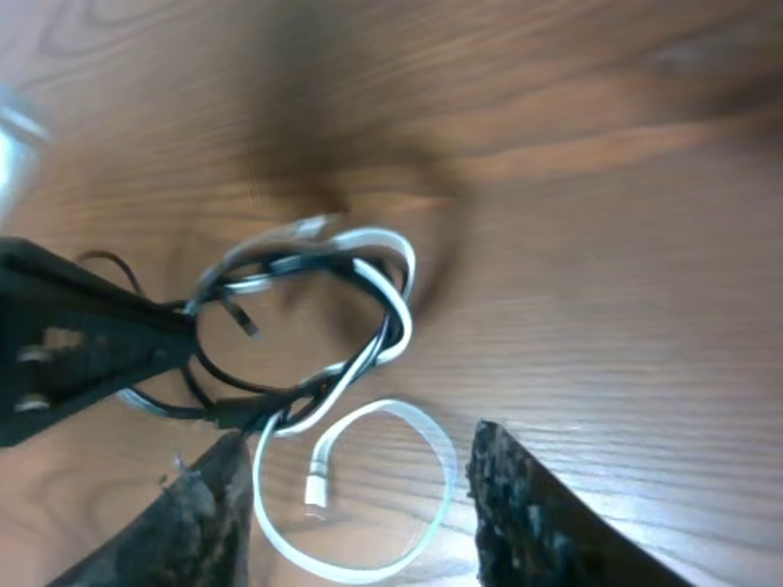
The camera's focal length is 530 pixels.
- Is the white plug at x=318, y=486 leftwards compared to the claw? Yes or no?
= yes
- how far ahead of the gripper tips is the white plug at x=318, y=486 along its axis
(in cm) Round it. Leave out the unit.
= 18
